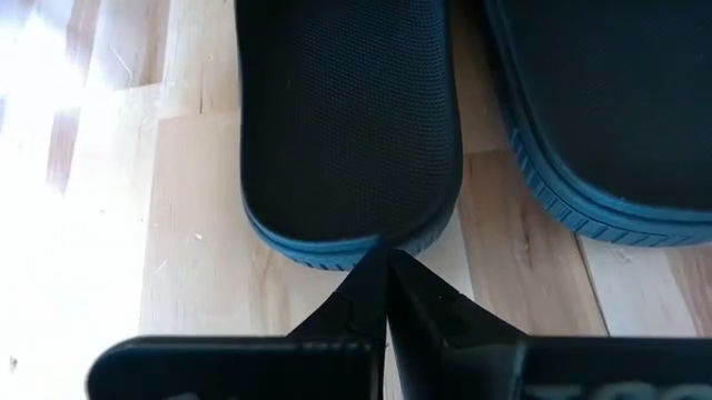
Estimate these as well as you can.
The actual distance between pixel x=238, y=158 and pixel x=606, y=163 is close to 14.4cm.
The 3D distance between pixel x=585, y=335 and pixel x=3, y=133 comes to 27.9cm.
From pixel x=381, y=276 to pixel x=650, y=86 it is 13.1cm.
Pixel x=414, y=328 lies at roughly 7.4cm from the camera.
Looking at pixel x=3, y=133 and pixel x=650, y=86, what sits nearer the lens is pixel x=650, y=86.
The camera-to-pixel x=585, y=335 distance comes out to 12.5cm.
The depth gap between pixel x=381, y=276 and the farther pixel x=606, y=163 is 3.8cm.
